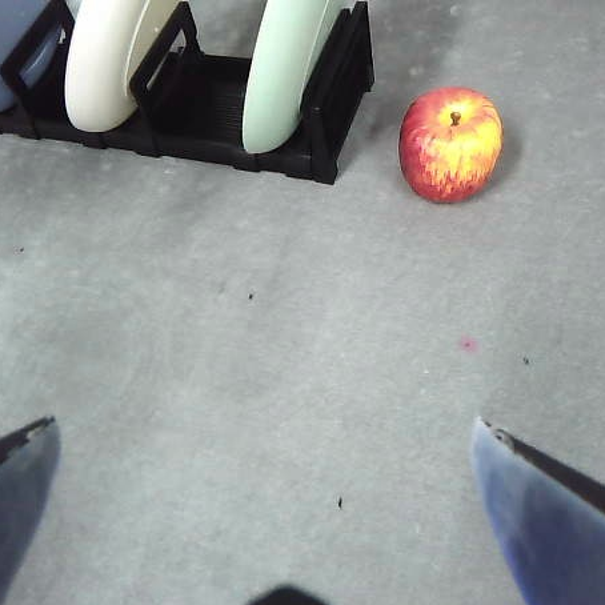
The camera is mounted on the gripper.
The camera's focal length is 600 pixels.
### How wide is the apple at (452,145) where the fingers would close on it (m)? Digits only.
0.07

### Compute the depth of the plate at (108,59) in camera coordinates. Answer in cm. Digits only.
42

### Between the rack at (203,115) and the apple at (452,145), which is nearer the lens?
apple

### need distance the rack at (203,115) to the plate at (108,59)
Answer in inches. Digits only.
5

